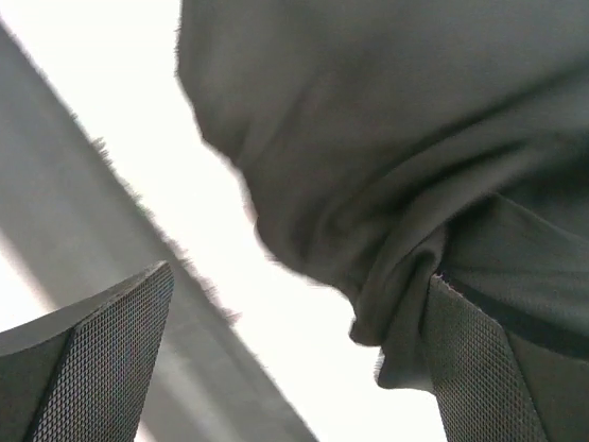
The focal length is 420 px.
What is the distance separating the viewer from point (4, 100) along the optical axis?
8.34 inches

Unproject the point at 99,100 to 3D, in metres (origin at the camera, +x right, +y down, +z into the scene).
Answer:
(-0.088, -0.055, 0.187)

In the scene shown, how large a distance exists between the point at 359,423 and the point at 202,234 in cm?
11.5

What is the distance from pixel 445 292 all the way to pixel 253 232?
0.089 metres

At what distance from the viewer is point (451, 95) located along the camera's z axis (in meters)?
0.124

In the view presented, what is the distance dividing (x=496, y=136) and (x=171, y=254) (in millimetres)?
151

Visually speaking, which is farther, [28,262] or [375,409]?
[28,262]

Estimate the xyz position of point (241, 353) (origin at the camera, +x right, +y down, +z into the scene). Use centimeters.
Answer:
(-2.7, 6.6, 21.0)

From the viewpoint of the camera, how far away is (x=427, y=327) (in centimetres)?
13.1

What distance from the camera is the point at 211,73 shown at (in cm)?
15.7

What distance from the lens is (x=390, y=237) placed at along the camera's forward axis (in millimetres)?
138

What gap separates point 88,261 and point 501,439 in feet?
0.713

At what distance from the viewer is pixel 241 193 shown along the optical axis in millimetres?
175

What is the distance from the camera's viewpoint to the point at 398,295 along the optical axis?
0.137m

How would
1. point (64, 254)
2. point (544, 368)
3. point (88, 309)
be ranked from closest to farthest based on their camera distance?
point (544, 368) < point (88, 309) < point (64, 254)

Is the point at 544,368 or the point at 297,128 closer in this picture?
the point at 544,368

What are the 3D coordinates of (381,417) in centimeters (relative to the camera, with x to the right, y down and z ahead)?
(3.9, 8.9, 18.8)

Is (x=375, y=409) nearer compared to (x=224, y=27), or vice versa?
(x=224, y=27)

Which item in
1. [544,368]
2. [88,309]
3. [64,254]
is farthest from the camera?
[64,254]

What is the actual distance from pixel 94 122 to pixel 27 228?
98 millimetres

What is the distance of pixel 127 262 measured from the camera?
22.0 centimetres

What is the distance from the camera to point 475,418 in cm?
9.6
